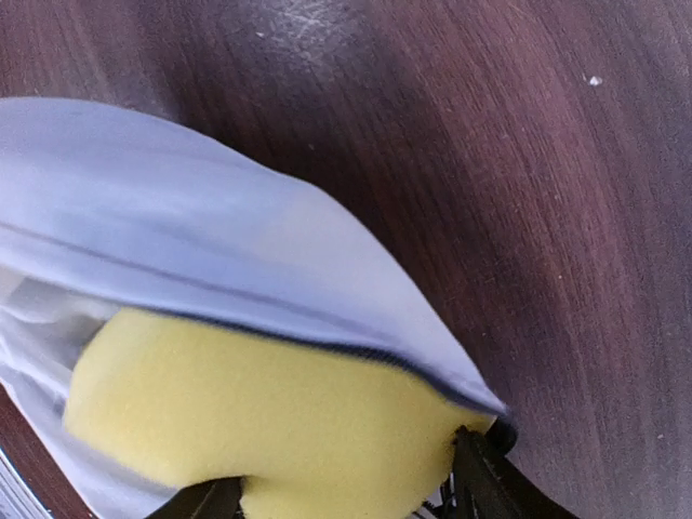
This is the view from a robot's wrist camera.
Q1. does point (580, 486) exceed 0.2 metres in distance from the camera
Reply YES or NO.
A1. NO

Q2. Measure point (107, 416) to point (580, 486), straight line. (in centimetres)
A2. About 18.9 centimetres

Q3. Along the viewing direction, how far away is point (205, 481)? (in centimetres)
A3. About 6.5 centimetres

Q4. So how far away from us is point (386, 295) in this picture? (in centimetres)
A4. About 8.1 centimetres

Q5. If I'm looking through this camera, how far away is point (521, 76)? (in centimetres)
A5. About 10.0 centimetres

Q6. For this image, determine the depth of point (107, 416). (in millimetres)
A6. About 63 millimetres

